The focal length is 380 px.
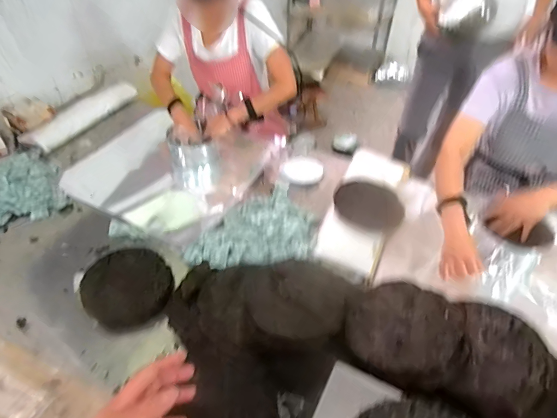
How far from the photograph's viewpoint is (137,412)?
34.3 centimetres

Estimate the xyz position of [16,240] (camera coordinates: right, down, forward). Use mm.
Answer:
(-754, 90, 1067)

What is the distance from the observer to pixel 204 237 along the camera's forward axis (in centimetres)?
105.1

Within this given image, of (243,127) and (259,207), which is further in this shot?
(243,127)

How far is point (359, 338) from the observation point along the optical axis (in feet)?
2.35

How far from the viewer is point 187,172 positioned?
50.47 inches

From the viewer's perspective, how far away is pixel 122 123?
4.993 feet

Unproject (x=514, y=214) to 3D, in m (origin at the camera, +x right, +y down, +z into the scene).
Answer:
(0.650, 0.015, 1.049)

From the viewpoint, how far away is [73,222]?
112.9 cm

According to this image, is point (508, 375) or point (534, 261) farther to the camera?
point (534, 261)

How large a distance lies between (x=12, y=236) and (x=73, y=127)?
0.59 metres

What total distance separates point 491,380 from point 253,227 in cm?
62.7

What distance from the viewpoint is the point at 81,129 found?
150.1 cm

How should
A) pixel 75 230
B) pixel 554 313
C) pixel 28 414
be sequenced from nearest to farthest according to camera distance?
pixel 28 414, pixel 554 313, pixel 75 230

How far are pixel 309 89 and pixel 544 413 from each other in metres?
2.39

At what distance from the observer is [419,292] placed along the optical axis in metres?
0.75

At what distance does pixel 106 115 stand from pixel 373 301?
52.89 inches

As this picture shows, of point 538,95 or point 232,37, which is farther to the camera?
point 232,37

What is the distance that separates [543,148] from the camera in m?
1.11

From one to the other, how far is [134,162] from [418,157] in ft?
4.53

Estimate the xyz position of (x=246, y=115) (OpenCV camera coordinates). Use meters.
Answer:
(-0.112, -0.323, 1.300)

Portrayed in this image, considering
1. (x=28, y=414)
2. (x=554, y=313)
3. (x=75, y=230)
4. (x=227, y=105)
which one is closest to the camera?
(x=28, y=414)

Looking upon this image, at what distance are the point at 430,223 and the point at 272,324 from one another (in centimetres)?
72.0
